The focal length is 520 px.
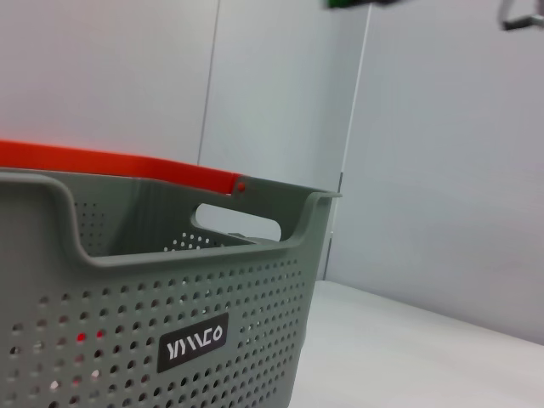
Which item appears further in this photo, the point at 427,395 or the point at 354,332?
the point at 354,332

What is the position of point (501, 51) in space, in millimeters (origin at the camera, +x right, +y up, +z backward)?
(371, 247, -828)

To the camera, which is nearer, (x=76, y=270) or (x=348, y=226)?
(x=76, y=270)

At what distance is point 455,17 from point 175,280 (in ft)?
2.53

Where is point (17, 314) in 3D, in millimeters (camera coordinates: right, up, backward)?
(-102, -44, -215)

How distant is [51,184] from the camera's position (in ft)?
0.68

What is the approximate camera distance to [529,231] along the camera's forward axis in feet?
2.67

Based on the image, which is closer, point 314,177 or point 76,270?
point 76,270

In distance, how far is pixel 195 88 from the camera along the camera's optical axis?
0.62 meters

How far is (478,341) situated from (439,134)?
0.34 metres

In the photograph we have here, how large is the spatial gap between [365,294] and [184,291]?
68.0 centimetres

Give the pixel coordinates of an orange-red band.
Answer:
[119, 161]

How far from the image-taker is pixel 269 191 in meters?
0.49

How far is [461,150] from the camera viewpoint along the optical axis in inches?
33.94

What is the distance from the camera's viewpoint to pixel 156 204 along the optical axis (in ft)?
1.83

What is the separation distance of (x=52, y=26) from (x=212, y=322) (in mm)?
317

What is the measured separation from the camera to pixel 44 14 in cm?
45.6

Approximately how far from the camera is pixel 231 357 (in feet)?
1.11
